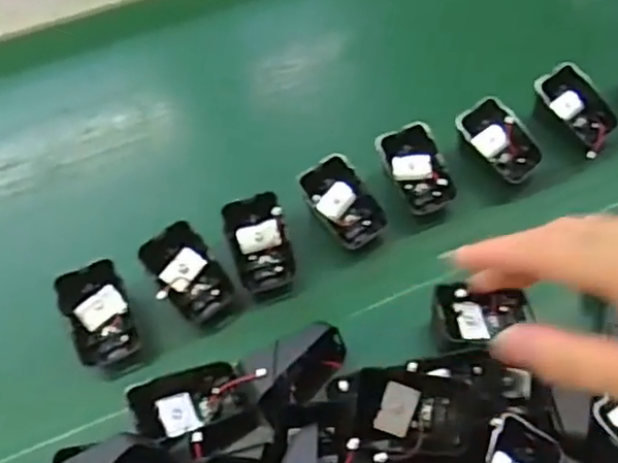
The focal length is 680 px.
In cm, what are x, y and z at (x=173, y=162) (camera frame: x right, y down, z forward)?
(-11.6, -6.1, 60.9)

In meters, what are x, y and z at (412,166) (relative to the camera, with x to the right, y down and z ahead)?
(0.082, -0.051, 0.528)

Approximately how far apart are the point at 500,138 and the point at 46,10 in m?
0.468

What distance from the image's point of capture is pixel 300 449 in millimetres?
383

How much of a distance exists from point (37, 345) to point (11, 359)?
0.019 m

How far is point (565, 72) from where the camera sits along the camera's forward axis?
0.551 m

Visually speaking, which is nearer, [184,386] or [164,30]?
[184,386]

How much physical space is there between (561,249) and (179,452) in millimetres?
257

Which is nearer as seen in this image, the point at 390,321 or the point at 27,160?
the point at 390,321

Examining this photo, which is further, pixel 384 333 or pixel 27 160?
pixel 27 160

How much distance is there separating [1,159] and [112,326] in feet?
0.673

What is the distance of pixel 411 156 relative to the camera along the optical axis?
53.6 cm

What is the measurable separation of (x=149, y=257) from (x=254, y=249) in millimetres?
74

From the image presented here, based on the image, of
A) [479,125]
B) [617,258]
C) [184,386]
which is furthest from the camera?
[479,125]

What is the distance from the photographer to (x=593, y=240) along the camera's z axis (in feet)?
0.799

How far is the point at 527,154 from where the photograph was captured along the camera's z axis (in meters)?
0.525

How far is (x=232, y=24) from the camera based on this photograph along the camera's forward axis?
0.682m

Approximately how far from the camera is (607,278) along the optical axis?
24.0cm

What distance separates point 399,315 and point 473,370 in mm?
85

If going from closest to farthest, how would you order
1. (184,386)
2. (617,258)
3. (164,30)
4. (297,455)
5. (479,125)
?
(617,258) → (297,455) → (184,386) → (479,125) → (164,30)

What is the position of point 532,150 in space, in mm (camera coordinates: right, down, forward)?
(179, -65, 524)

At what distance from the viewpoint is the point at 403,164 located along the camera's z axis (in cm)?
53.1

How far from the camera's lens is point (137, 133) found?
0.622 metres
